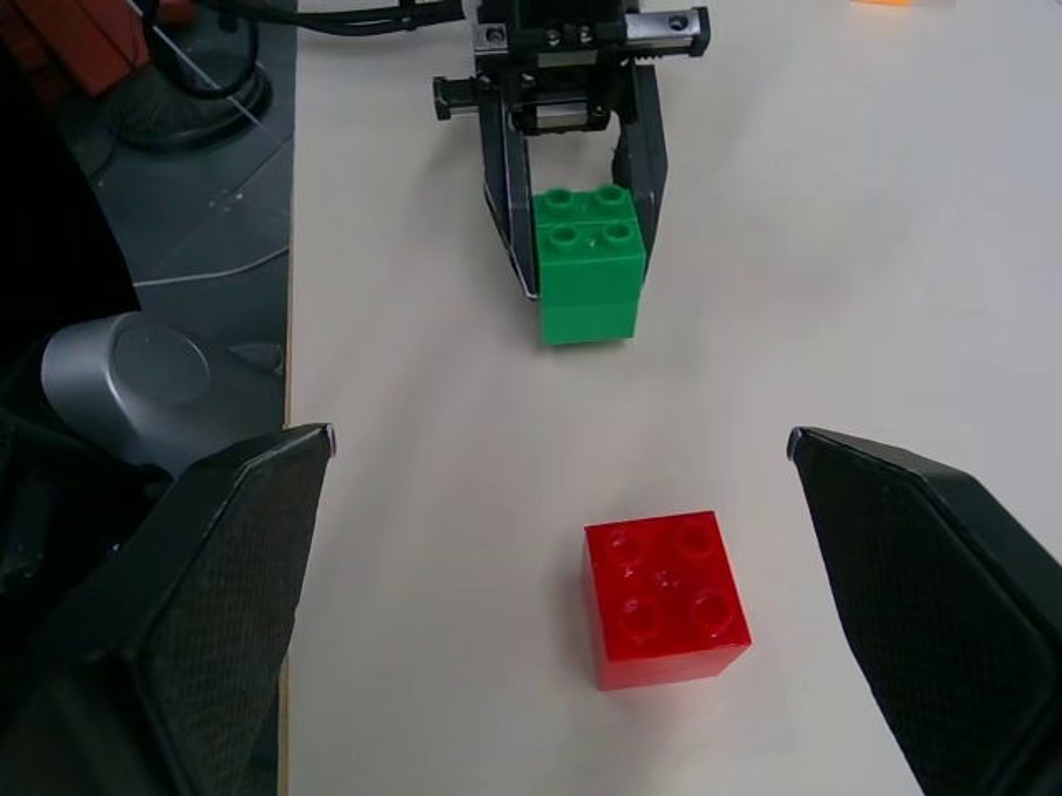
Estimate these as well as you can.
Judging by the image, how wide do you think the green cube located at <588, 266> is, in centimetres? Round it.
3 centimetres.
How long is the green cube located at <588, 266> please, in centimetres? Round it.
5 centimetres.
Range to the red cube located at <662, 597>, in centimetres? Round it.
14 centimetres.
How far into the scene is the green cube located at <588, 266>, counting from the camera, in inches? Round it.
7 inches.
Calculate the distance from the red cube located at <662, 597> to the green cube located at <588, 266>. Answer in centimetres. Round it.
9 centimetres.
